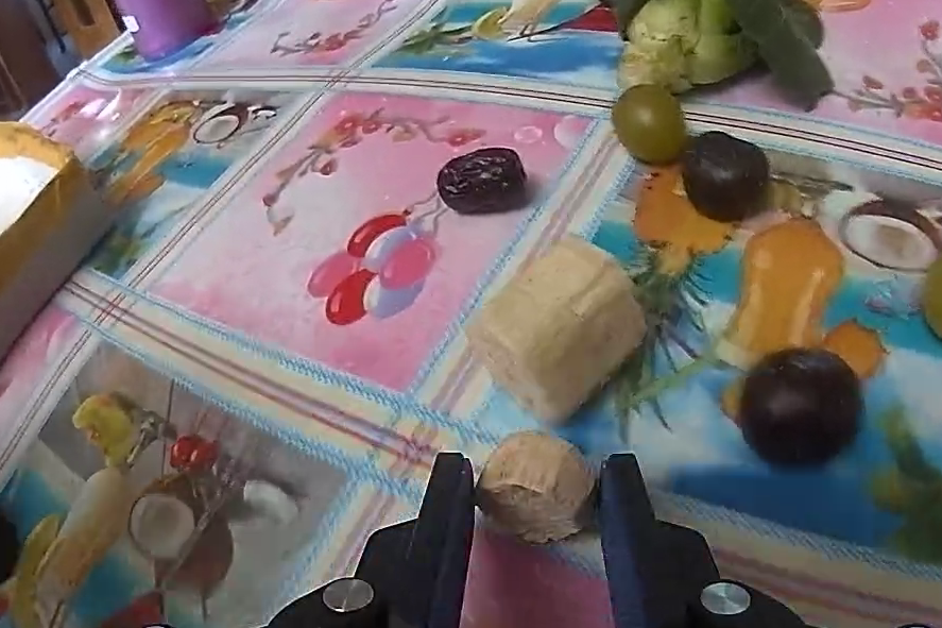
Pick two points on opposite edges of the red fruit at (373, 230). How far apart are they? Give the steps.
Physical span ≈ 2.1 cm
Edges: (346, 251), (398, 212)
Apparent span = √((398 - 346)² + (251 - 212)²) = 65 px
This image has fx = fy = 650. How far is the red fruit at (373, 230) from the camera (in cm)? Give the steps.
Distance = focal length · physical span / apparent span = 650 · 2.1 / 65 = 21.0 cm
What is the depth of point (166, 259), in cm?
22.0
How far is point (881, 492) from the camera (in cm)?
12.2
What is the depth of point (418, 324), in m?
0.176
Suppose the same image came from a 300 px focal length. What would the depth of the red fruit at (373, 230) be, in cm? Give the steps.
Distance = focal length · physical span / apparent span = 300 · 2.1 / 65 = 9.7 cm
